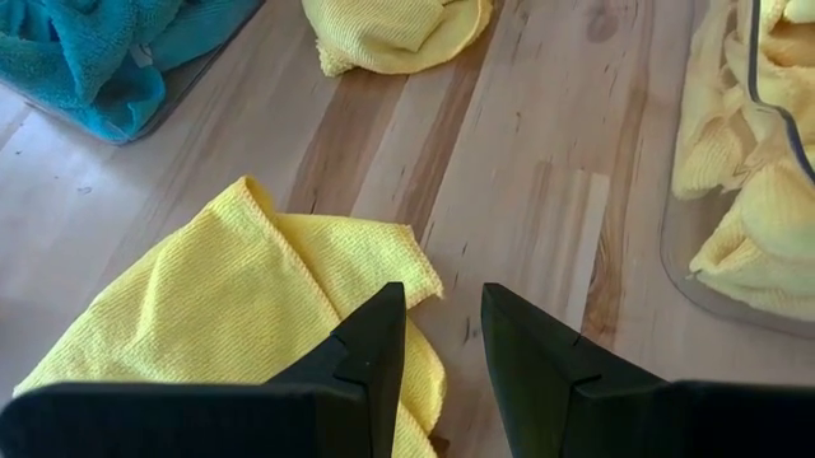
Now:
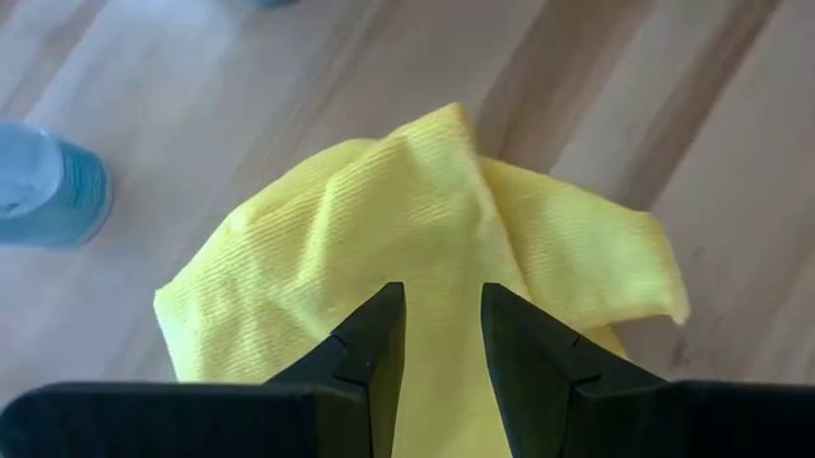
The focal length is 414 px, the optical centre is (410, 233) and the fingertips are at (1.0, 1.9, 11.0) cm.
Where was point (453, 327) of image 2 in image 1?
[279, 349]
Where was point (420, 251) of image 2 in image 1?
[239, 292]
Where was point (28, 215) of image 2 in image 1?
out of view
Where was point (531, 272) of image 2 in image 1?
[332, 289]
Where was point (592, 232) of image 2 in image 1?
[364, 245]
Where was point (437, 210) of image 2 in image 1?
[246, 257]
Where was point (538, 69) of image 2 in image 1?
[330, 147]
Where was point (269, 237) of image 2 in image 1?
[109, 308]
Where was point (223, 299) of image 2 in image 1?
[73, 372]
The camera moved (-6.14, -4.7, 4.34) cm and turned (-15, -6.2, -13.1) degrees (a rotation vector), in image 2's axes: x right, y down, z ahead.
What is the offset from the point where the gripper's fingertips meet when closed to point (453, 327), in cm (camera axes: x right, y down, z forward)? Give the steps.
In image 1: (279, 349)
Lens distortion: small
Corrected for the turn = (279, 349) rotated by (15, 6.2, 13.1) degrees = (320, 211)
Disparity in x = 320 − 453 = -133 px
Pixels from centre = 320 − 410 = -90 px
Depth = (focal length × move right − pixels from centre × move ahead) ÷ disparity = (414 × (-6.14) − (-90) × 4.34) ÷ (-133) = (-2541.96 − (-390.6)) ÷ (-133) = -2151.36 ÷ (-133) = 16.2 cm
Right of the camera = (x − centre x) × depth ÷ focal length = (453 − 410) × 16.2 ÷ 414 = 1.7 cm
Down from the camera = (y − centre y) × depth ÷ focal length = (327 − 233) × 16.2 ÷ 414 = 3.7 cm
Offset = (right, down, depth) − fingertips = (1.7, 3.7, 16.2) − (1.0, 1.9, 11.0) = (0.7, 1.8, 5.2) cm
Is that point where the fingertips would close? no
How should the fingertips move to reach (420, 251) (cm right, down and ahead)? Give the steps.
In image 1: (239, 292)
Lens distortion: small
Corrected for the turn = (239, 292) rotated by (15, 6.2, 13.1) degrees = (292, 149)
Disparity in x = 292 − 420 = -128 px
Pixels from centre = 292 − 410 = -118 px
Depth = (focal length × move right − pixels from centre × move ahead) ÷ disparity = (414 × (-6.14) − (-118) × 4.34) ÷ (-128) = (-2541.96 − (-512.12)) ÷ (-128) = -2029.84 ÷ (-128) = 15.9 cm
Right of the camera = (x − centre x) × depth ÷ focal length = (420 − 410) × 15.9 ÷ 414 = 0.4 cm
Down from the camera = (y − centre y) × depth ÷ focal length = (251 − 233) × 15.9 ÷ 414 = 0.7 cm
Offset = (right, down, depth) − fingertips = (0.4, 0.7, 15.9) − (1.0, 1.9, 11.0) = (-0.6, -1.2, 4.9) cm
Is that point where the fingertips would close? no
